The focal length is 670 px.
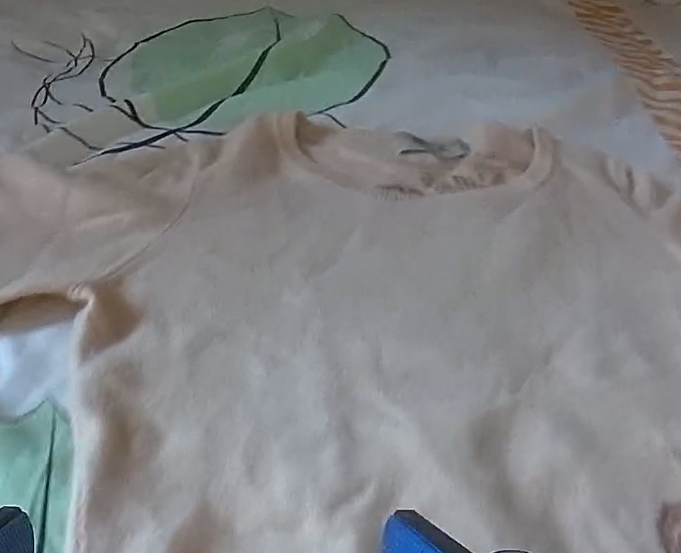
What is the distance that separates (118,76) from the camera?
50.3cm

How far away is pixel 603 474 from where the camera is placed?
10.11 inches

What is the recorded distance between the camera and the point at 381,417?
0.263 metres

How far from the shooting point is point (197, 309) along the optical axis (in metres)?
0.299

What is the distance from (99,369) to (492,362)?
0.563 ft

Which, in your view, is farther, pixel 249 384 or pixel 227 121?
pixel 227 121

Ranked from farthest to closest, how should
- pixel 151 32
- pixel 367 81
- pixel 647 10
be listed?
1. pixel 647 10
2. pixel 151 32
3. pixel 367 81

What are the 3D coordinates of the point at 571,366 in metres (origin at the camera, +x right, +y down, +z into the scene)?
(0.110, 0.039, 0.303)

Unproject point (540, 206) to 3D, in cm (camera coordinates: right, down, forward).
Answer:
(12.3, -4.5, 39.8)

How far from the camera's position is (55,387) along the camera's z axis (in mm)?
254

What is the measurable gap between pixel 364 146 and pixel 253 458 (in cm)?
24.9

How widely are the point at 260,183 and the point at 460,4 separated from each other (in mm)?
463

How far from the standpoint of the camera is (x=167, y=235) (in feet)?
1.101

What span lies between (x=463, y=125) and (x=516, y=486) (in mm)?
298

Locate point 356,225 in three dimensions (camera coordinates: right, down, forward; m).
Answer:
(0.009, -0.027, 0.362)

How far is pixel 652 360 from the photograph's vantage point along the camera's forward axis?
0.317m

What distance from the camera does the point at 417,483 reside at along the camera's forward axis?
239 mm

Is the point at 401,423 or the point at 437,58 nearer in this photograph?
the point at 401,423

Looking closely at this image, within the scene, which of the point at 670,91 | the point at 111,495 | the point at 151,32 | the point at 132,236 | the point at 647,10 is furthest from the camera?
the point at 647,10

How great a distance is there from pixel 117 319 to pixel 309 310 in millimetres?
87

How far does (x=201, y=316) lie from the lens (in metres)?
0.295

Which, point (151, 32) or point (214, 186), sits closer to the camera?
point (214, 186)

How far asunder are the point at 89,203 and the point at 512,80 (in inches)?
15.14
